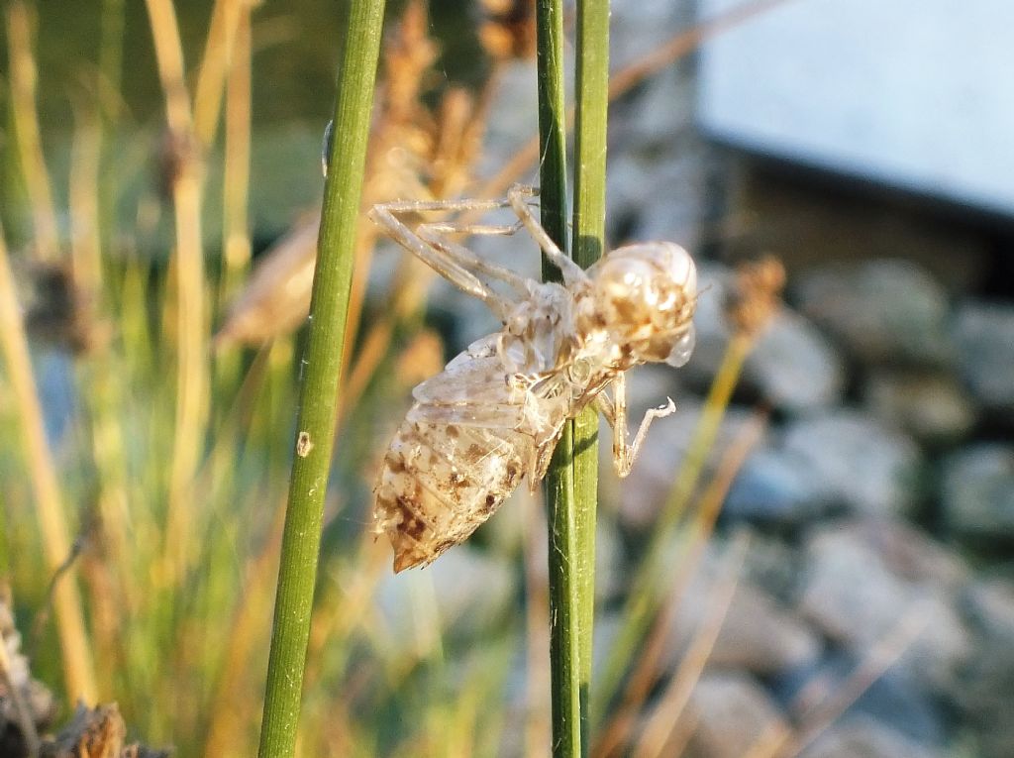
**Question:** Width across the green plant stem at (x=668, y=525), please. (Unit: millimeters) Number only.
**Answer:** 3

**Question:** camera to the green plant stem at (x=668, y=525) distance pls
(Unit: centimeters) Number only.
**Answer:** 25.9

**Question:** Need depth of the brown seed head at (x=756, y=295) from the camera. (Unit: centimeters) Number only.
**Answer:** 22.4

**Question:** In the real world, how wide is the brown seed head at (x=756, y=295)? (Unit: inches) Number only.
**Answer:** 0.3

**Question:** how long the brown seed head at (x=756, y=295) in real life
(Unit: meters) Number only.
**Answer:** 0.013

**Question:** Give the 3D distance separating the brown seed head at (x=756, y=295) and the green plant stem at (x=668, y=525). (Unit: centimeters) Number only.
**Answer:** 5.3

